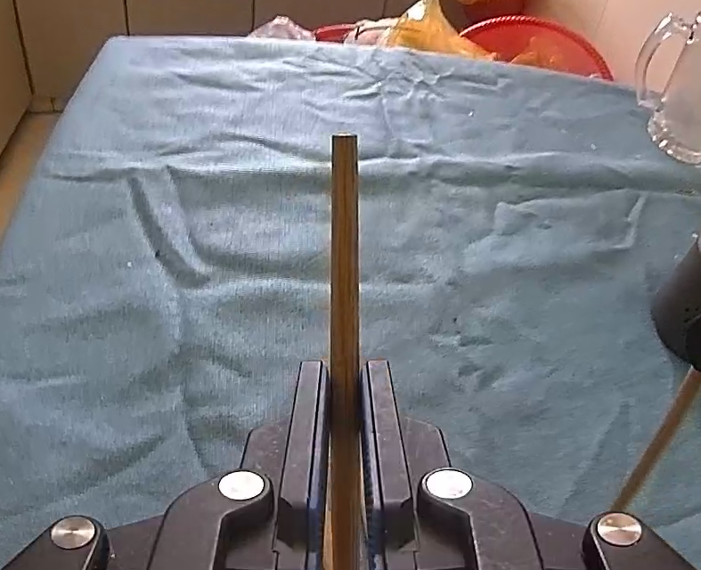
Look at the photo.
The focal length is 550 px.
[request] Distance, the spot at pixel [45, 402] to the spot at pixel [126, 94]? Give it in inches.
[reply] 11.7
[request] How far off is the spot at pixel [382, 278] from whoever took this picture? Give it in inches.
[reply] 13.8
[request] am i right that the spot at pixel [472, 64] is further from camera than the spot at pixel [146, 237]
[reply] Yes
[request] need distance the spot at pixel [146, 237] to the spot at pixel [382, 278]
Give it in inches.
[reply] 6.2
